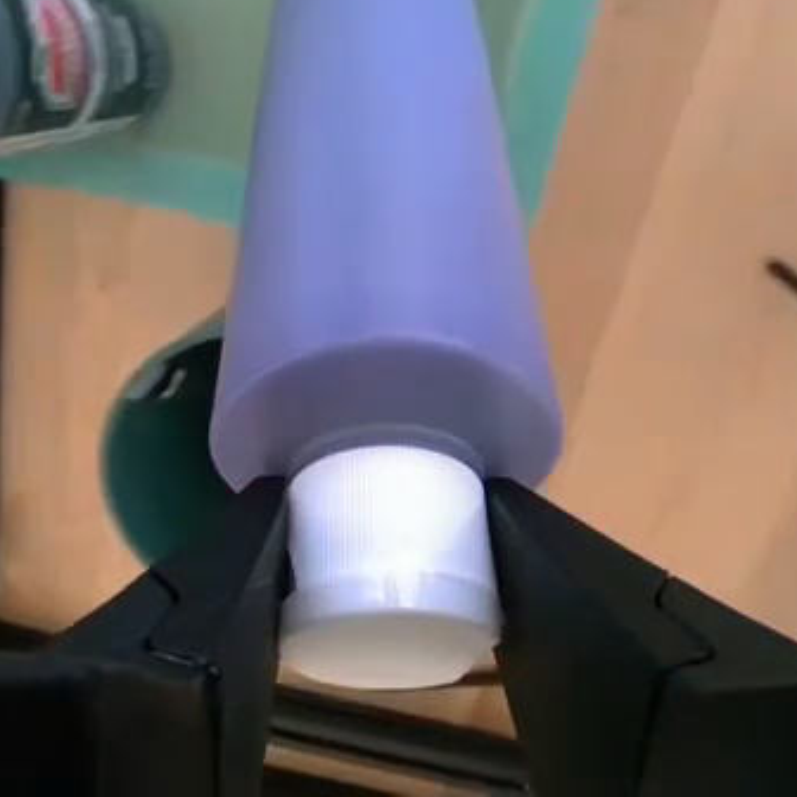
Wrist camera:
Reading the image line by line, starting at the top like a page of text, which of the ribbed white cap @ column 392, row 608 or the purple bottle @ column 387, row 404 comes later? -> the ribbed white cap
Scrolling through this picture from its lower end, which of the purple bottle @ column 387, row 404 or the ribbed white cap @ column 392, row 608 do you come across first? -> the ribbed white cap
